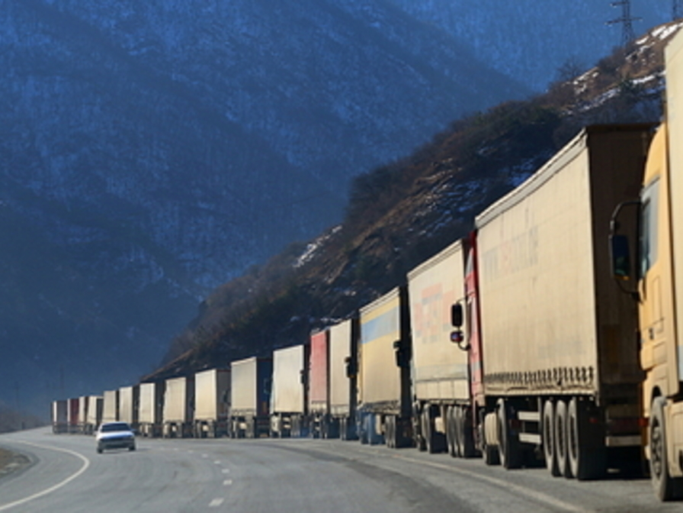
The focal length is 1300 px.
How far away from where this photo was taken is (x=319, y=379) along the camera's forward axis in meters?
49.8

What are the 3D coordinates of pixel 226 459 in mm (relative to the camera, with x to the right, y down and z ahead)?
(-3119, 5469, 35146)

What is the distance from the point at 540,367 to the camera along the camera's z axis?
18.0 m

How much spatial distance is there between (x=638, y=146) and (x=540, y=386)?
4190 mm

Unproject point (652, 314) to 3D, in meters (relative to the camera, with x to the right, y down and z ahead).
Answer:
(3.14, 0.58, 13.04)

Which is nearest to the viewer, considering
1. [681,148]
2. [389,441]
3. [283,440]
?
[681,148]

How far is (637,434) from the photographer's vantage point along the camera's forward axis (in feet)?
51.1

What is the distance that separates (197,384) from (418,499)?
5758 cm

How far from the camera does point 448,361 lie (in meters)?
26.4

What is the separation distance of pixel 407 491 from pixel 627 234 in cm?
527

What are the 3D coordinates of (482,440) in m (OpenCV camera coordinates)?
(2.48, 3.25, 22.85)

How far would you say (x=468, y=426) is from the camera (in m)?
25.5

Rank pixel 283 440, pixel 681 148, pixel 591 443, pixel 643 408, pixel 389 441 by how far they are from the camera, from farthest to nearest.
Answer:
pixel 283 440
pixel 389 441
pixel 591 443
pixel 643 408
pixel 681 148

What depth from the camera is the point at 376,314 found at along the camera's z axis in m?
37.9

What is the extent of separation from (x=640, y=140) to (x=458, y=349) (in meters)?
10.6

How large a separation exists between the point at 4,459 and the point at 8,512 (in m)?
38.6

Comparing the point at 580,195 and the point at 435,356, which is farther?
the point at 435,356

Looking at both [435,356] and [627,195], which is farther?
[435,356]

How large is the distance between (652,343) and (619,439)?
2.81 meters

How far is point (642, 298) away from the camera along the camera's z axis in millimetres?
13461

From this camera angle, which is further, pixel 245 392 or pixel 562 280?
pixel 245 392

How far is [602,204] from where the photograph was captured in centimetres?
1531

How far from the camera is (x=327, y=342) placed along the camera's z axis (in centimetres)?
4728
